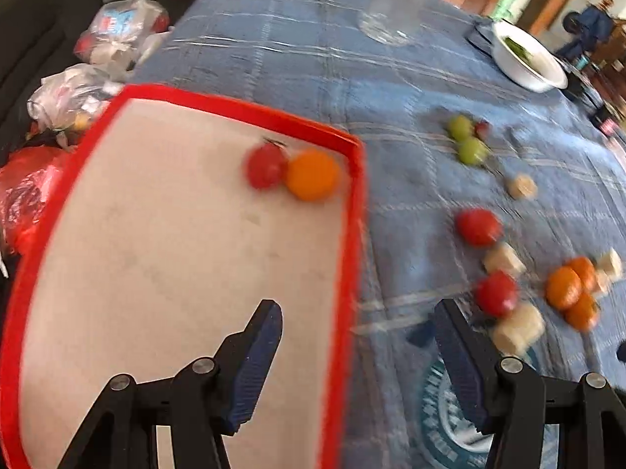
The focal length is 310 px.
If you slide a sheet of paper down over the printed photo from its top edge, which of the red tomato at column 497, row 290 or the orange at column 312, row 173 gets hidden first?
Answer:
The orange.
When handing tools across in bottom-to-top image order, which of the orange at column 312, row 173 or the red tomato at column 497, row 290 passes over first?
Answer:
The red tomato.
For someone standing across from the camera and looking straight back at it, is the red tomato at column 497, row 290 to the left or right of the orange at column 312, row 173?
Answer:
Left.
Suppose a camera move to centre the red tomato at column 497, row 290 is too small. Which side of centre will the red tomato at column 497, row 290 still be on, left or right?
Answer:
Right.
